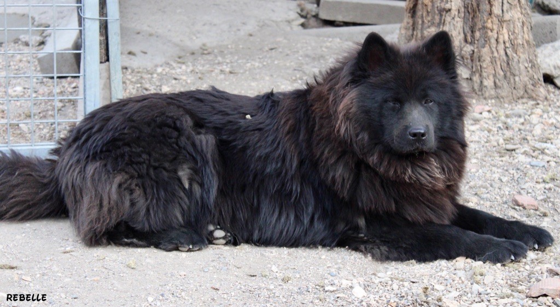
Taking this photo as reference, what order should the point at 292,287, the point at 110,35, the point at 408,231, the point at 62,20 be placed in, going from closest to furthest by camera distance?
1. the point at 292,287
2. the point at 408,231
3. the point at 110,35
4. the point at 62,20

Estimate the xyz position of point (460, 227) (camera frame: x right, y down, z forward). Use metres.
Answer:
(1.39, 0.57, 4.62)

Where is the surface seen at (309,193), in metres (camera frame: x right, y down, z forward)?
(0.23, 0.30, 4.56)

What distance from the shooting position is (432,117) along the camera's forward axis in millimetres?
4195

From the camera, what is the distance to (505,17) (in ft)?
22.2

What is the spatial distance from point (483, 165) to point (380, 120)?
6.98ft

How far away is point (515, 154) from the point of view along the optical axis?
6.02 meters

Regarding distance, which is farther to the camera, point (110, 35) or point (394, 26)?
point (394, 26)

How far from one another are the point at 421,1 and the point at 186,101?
11.3ft

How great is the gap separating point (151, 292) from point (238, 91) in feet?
12.9

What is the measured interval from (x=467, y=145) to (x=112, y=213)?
2.68 meters

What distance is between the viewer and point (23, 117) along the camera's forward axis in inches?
258

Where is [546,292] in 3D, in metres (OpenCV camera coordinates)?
(1.49, 0.78, 3.35)

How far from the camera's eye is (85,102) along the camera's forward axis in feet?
18.7

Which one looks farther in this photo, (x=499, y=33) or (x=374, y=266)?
(x=499, y=33)

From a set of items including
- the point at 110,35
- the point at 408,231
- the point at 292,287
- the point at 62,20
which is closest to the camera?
the point at 292,287

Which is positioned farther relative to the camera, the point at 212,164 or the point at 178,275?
the point at 212,164

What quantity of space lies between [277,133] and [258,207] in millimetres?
592

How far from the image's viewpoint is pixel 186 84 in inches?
287

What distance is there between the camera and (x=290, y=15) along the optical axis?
383 inches

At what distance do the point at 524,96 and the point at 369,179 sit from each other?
3566mm

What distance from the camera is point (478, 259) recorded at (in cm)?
401

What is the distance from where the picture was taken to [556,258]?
4.07 m
